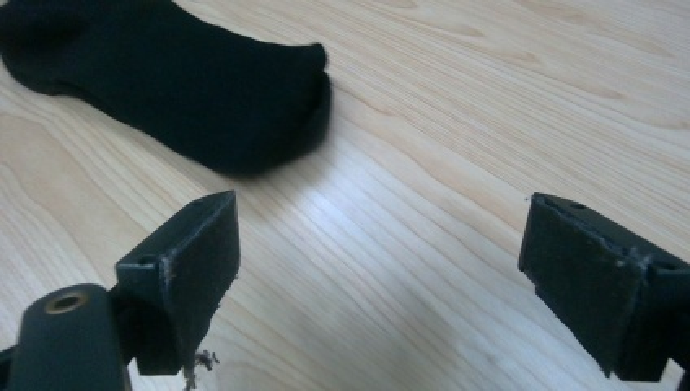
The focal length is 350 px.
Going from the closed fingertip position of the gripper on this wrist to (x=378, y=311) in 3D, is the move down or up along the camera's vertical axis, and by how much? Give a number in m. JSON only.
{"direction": "down", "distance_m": 0.033}

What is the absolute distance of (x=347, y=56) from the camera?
20.5cm

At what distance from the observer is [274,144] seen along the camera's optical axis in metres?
0.16

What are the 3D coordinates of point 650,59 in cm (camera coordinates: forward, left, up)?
(20.8, -18.2, 8.1)

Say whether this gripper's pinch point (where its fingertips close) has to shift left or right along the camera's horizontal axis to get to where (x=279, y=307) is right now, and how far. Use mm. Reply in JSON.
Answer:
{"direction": "left", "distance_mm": 32}

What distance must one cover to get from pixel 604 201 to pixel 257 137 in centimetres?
15.5

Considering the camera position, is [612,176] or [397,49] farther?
[397,49]

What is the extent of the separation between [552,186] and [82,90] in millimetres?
231

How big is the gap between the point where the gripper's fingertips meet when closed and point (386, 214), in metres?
0.04

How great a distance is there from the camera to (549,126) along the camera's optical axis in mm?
176

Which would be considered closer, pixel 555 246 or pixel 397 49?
pixel 555 246

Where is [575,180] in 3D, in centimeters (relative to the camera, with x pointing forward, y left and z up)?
(15.9, -10.5, 0.7)

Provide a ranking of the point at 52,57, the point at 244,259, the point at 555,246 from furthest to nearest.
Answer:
1. the point at 52,57
2. the point at 244,259
3. the point at 555,246

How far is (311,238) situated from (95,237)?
0.289ft

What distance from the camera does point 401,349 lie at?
12.1cm

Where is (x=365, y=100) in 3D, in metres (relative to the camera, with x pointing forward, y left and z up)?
(0.185, -0.011, 0.050)

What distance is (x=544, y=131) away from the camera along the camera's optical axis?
17.4 cm

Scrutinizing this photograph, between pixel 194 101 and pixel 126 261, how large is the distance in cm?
13.2

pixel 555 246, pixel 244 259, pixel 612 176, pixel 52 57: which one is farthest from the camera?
pixel 52 57

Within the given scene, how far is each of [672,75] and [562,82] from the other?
6.6cm

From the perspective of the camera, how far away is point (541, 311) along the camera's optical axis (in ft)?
0.42

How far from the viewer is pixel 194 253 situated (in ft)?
0.24

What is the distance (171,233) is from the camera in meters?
0.07

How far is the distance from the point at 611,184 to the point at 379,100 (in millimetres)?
114

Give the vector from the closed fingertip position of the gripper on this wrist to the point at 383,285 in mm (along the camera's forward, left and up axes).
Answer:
(20, -6, -25)

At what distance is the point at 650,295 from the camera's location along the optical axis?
6.1 centimetres
